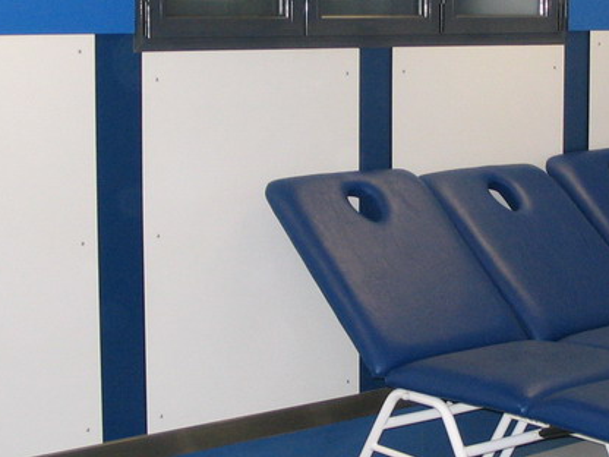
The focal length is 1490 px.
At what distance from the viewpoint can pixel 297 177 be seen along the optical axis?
15.9 ft

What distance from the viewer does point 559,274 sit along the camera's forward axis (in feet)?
16.3

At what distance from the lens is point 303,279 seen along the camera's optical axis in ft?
16.6

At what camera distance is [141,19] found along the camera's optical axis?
15.2 ft

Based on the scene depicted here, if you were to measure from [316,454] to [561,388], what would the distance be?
137cm

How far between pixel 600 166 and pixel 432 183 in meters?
0.86

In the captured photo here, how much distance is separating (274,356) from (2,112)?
125 cm

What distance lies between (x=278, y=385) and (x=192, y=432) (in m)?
0.35

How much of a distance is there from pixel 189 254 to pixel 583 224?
142 centimetres

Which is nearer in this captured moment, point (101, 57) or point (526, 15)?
point (101, 57)

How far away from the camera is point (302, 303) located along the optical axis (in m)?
5.08

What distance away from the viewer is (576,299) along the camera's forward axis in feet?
16.1

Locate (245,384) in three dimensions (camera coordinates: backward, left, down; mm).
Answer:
(-4980, 195, 517)

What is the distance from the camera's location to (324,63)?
5.05 m

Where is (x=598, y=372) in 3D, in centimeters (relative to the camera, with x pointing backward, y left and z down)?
(-419, -84, 41)

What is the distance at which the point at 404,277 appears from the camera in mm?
4616

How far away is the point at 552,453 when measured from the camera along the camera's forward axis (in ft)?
16.4

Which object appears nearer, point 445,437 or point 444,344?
point 444,344

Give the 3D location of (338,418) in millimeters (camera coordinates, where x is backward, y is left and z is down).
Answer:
(-5188, -121, 659)

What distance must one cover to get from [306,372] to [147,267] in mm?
719

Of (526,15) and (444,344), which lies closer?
(444,344)
